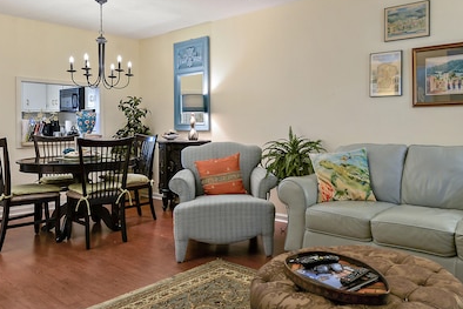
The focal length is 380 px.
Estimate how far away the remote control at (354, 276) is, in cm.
163.3
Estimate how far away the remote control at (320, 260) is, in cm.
180.2
